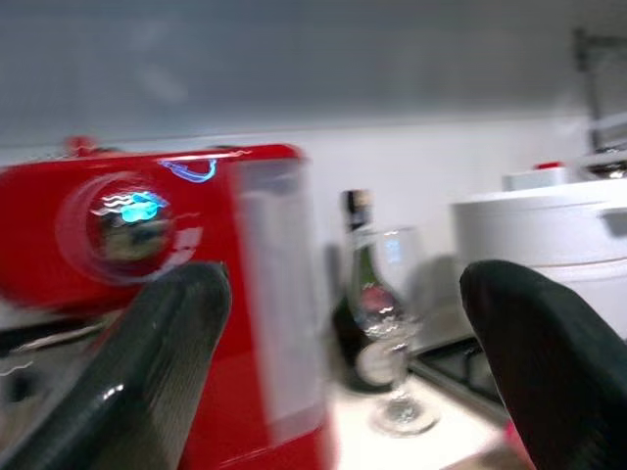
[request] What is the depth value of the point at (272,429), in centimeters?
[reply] 29.1
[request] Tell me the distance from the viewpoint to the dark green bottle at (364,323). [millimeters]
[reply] 402
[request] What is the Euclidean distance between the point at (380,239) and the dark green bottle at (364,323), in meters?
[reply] 0.097
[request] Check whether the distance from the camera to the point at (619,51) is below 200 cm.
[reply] Yep
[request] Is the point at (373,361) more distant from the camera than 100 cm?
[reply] Nope
